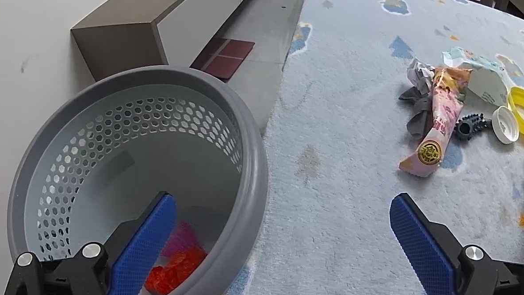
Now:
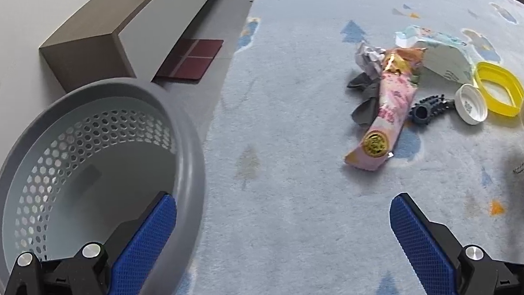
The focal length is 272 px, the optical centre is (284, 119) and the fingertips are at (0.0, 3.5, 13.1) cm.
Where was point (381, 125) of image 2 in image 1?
[435, 136]
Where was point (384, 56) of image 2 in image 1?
[434, 74]
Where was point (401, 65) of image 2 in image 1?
[450, 83]
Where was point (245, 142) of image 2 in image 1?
[305, 142]
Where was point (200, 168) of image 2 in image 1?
[263, 162]
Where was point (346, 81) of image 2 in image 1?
[397, 93]
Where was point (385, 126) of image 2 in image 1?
[438, 137]
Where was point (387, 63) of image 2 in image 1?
[438, 80]
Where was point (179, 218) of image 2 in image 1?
[244, 210]
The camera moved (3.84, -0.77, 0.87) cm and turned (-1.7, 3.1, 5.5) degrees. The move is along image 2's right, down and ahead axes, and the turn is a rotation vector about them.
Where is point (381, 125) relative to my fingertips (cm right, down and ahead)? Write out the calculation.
In image 1: (435, 136)
Lens distortion: too large to triangulate
Estimated depth ≈ 18.4 cm
Right of the camera ≈ 6.9 cm
Down from the camera ≈ 0.5 cm
Offset = (right, down, depth) - fingertips = (6.9, 0.5, 18.4) - (0.0, 3.5, 13.1) = (6.9, -3.0, 5.3) cm
Between the fingers? no
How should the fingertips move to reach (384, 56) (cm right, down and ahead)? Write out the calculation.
In image 1: (434, 74)
Lens distortion: too large to triangulate
Estimated depth ≈ 23.7 cm
Right of the camera ≈ 9.4 cm
Down from the camera ≈ -5.8 cm
Offset = (right, down, depth) - fingertips = (9.4, -5.8, 23.7) - (0.0, 3.5, 13.1) = (9.4, -9.3, 10.6) cm
Between the fingers? no
